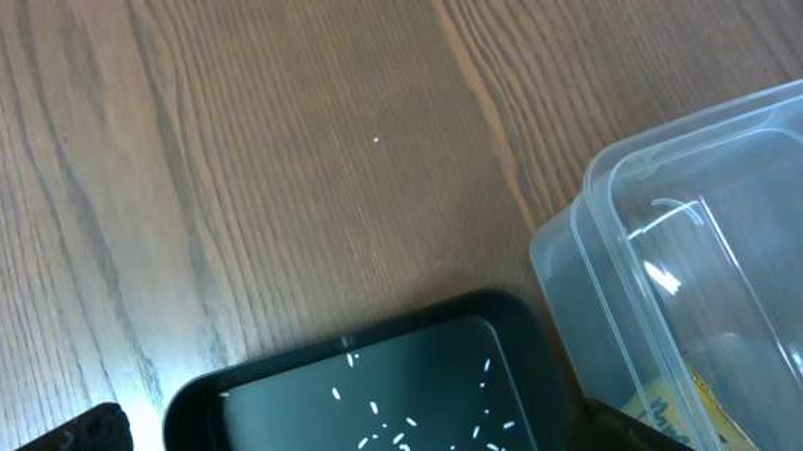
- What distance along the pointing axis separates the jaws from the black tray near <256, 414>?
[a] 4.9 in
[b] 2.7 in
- [a]
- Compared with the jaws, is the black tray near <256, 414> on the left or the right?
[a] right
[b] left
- [b]
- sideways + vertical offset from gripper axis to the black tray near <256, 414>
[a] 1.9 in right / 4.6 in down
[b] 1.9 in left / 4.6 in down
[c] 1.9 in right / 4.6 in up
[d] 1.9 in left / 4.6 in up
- [b]
